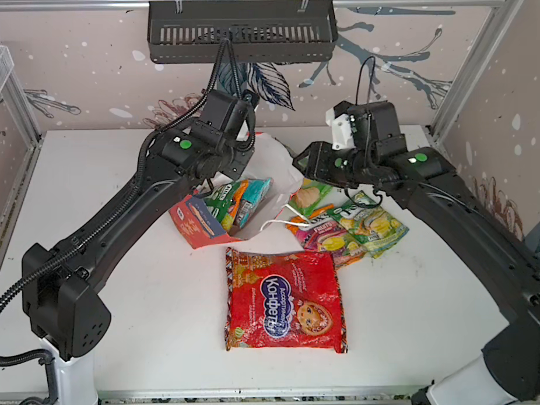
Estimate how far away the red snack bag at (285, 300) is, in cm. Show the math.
Actual size ≈ 23.4 cm
Edge pixels: (227, 298), (343, 302)
Apparent size = √((343 - 227)² + (302 - 298)²) = 116 px
Focal length ≈ 420 px
Depth = focal length · actual size / apparent size = 420 · 23.4 / 116 = 84.7 cm
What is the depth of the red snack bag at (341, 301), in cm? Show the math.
Actual size ≈ 20.4 cm
Edge pixels: (333, 251), (349, 351)
Apparent size = √((349 - 333)² + (351 - 251)²) = 101 px
Depth = focal length · actual size / apparent size = 420 · 20.4 / 101 = 84.8 cm
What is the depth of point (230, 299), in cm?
88.0
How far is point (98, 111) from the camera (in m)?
1.222
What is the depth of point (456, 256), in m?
0.522
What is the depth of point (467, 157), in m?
1.127
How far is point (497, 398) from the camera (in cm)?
52.1
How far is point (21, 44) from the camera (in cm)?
105.8
